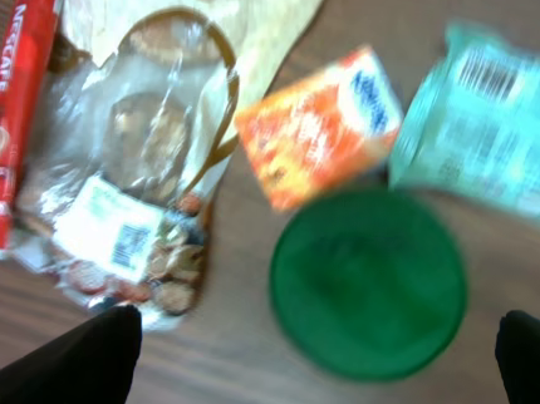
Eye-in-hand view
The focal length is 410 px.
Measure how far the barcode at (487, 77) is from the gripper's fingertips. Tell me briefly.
My estimate: 141 mm.
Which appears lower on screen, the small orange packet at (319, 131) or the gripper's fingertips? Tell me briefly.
The gripper's fingertips are lower in the photo.
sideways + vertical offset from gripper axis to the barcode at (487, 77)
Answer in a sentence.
Move 74 mm right and 38 mm up.
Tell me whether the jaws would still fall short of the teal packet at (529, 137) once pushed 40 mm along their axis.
Yes
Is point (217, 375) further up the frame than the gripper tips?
No.
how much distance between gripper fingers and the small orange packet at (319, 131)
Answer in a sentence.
I'd put it at 113 mm.
